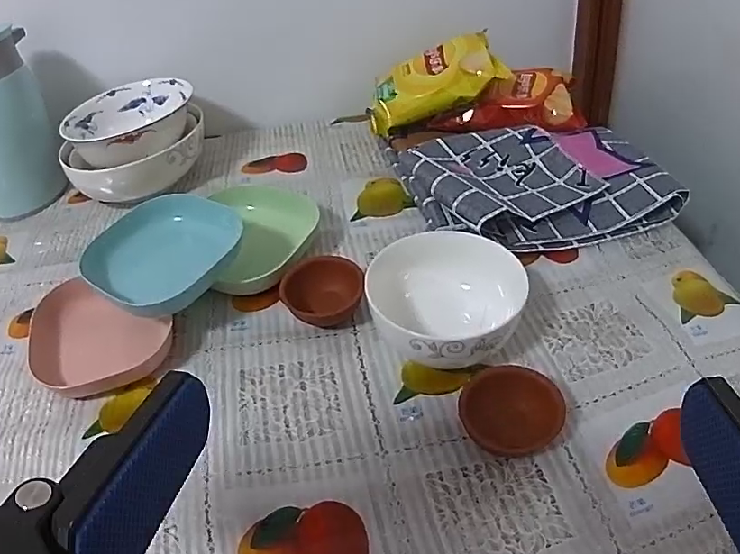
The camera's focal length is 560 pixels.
Operator: Is the white bowl seen at <446, 298> narrower than 20 cm or not? Answer in JSON.
Robot: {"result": true}
Operator: State which way the blue plate seen at <156, 258> must move sideways for it to be horizontally centred in the photo. Answer in JSON.
Robot: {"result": "right"}
Operator: What horizontal direction, left or right, takes the green plate seen at <281, 221> to the blue plate seen at <156, 258> in this picture? Answer in JSON.
Robot: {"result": "left"}
